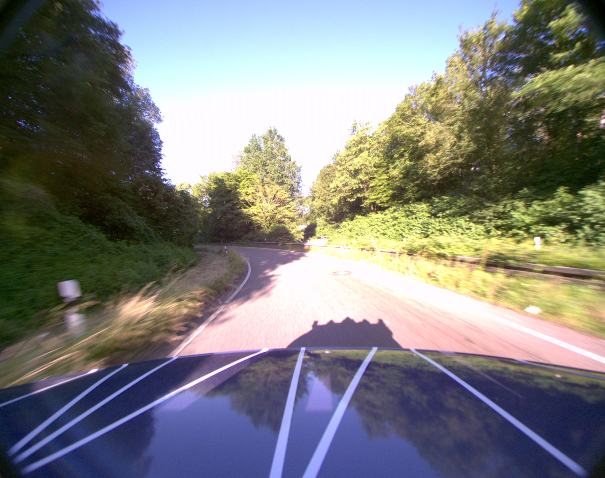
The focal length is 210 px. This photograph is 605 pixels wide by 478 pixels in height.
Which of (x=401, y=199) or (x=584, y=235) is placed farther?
(x=401, y=199)

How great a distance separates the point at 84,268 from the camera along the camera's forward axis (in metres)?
6.77

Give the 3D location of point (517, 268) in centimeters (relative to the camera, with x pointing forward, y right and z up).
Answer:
(465, 468, -61)

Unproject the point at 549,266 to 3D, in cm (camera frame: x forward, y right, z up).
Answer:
(426, 492, -51)

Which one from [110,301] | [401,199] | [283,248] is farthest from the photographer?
[401,199]

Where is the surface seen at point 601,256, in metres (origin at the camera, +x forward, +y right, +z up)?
(9.22, 12.93, -0.65)

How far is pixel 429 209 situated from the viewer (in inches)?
970

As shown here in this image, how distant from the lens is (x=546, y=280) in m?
4.20

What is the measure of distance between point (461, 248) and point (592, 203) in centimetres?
1169

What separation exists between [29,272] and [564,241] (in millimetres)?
23687

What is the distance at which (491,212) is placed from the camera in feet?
56.6

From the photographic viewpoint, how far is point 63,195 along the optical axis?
11.3 metres

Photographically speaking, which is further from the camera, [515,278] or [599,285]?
[515,278]

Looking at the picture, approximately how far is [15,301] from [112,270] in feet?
6.90

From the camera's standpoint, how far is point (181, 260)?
13030 millimetres

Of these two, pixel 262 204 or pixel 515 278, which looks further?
pixel 262 204

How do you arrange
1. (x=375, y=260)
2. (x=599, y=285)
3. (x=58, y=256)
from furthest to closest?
1. (x=375, y=260)
2. (x=58, y=256)
3. (x=599, y=285)

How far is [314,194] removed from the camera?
247 ft

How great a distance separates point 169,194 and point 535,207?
29.0 m

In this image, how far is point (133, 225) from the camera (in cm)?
1332

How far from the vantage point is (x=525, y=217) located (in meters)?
14.7

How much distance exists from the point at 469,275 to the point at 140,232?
58.5 feet

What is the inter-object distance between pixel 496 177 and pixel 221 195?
45454mm
